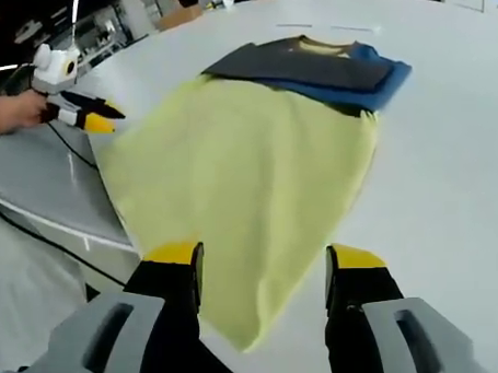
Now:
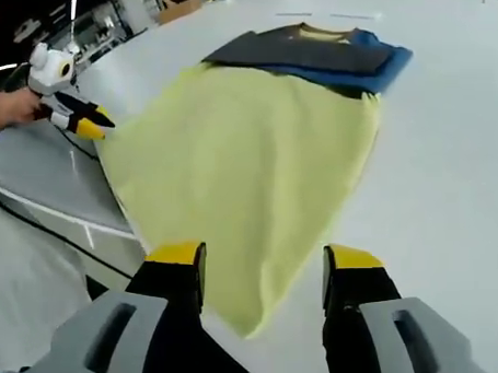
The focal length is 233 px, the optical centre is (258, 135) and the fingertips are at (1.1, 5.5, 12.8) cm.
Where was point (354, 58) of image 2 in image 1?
[353, 74]
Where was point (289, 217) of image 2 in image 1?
[286, 232]
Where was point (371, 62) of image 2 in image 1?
[370, 79]
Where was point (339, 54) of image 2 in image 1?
[339, 69]
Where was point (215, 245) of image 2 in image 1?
[213, 259]
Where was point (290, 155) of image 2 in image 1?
[288, 172]
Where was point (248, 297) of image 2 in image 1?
[245, 311]
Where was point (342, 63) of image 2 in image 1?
[340, 79]
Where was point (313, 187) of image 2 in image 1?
[311, 204]
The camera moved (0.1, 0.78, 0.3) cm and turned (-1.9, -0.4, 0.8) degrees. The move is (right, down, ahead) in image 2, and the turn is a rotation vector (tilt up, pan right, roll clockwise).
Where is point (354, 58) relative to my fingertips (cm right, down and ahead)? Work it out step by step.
Same point in image 1: (353, 74)
Lens distortion: too large to triangulate
Estimated depth ≈ 28.1 cm
Right of the camera ≈ 12.9 cm
Down from the camera ≈ -10.4 cm
From the fingertips = (right, down, depth) - fingertips = (12.9, -10.4, 28.1) - (1.1, 5.5, 12.8) = (11.8, -15.9, 15.3) cm
Is that point where the fingertips would close? no
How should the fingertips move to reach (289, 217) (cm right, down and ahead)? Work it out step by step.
Same point in image 1: (286, 232)
Lens distortion: small
Corrected for the turn = (286, 232) rotated by (1.9, 0.4, -0.8) degrees = (289, 223)
Shift in y = 223 - 217 = 6 px, too small to triangulate
Estimated depth ≈ 15.0 cm
Right of the camera ≈ 2.1 cm
Down from the camera ≈ 5.5 cm
From the fingertips = (right, down, depth) - fingertips = (2.1, 5.5, 15.0) - (1.1, 5.5, 12.8) = (1.0, 0.0, 2.2) cm
Is that point where the fingertips would close? no
